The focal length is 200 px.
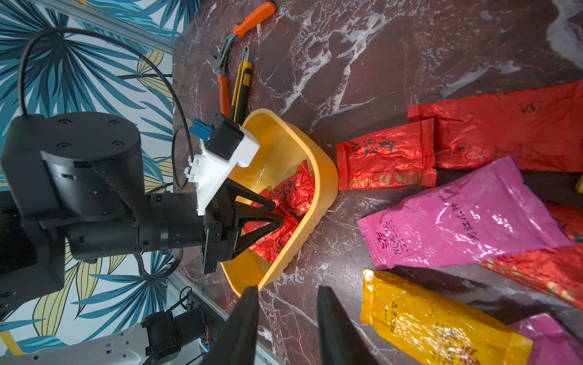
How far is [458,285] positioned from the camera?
7.23 inches

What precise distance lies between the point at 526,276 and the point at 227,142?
24.2cm

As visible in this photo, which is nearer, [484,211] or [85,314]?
[484,211]

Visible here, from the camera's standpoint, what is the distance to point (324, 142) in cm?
28.1

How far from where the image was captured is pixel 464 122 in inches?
6.36

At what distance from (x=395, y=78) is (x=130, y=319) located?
937 mm

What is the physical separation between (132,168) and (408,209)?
0.733 feet

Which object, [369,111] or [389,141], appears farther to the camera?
[369,111]

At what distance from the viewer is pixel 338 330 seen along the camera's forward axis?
0.222ft

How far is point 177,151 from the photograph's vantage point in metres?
0.671

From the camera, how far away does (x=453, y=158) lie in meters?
0.171

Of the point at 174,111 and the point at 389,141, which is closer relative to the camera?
the point at 389,141

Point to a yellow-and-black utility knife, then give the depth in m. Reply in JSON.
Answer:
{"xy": [242, 85], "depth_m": 0.386}

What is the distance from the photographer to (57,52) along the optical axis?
55.4cm

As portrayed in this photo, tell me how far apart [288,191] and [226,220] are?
0.320 feet

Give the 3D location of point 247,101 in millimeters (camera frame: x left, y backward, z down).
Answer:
(74, -401, -141)

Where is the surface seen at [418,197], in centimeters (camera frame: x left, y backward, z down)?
(-11.1, -17.0, 1.4)

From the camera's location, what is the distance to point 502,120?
0.147 m
